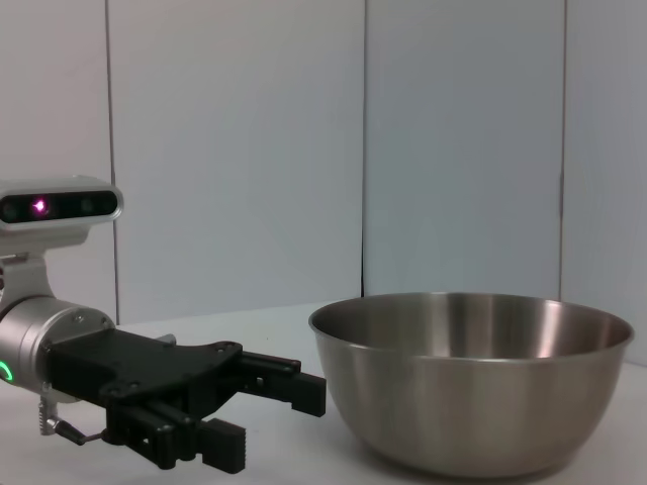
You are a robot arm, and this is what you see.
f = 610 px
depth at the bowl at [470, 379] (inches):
13.7
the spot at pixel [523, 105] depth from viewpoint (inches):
28.9
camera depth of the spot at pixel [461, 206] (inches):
32.8
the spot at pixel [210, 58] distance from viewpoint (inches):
34.1
